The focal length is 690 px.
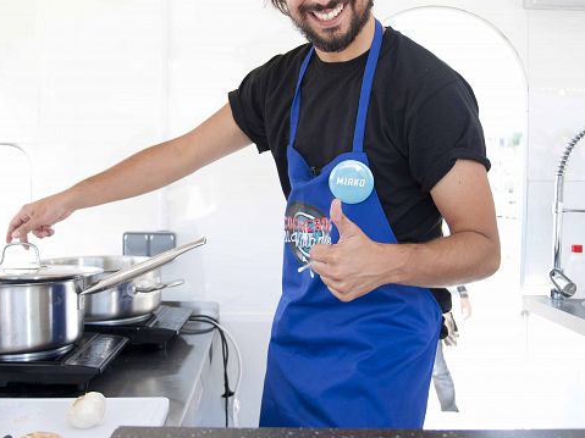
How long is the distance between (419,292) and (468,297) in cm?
114

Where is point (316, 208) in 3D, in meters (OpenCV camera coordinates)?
(0.05, -0.02, 1.33)

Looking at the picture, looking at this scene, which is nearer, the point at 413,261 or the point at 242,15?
the point at 413,261

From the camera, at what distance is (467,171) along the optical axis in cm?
118

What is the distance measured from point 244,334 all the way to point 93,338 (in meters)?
0.77

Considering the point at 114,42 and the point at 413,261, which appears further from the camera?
the point at 114,42

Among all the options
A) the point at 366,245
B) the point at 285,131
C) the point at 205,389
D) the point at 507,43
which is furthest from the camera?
the point at 507,43

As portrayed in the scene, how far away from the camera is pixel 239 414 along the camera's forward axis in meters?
2.20

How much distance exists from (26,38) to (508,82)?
160 centimetres

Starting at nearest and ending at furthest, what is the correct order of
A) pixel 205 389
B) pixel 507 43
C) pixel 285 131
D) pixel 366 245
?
pixel 366 245 → pixel 285 131 → pixel 205 389 → pixel 507 43

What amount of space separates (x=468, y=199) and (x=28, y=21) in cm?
157

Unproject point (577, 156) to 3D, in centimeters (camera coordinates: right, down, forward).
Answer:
(90, -20, 224)

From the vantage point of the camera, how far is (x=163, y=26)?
214cm

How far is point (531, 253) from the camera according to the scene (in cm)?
225

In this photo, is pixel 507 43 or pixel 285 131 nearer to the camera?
pixel 285 131

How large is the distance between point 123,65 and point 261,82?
78cm

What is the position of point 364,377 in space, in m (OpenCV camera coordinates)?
(0.13, 0.28, 1.23)

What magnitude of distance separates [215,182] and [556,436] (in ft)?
6.22

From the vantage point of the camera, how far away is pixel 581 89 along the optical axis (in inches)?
88.3

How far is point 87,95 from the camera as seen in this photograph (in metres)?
2.14

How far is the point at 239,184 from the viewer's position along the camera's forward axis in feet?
7.14

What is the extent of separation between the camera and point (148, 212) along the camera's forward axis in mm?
2167

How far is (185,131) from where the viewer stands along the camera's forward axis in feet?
7.13
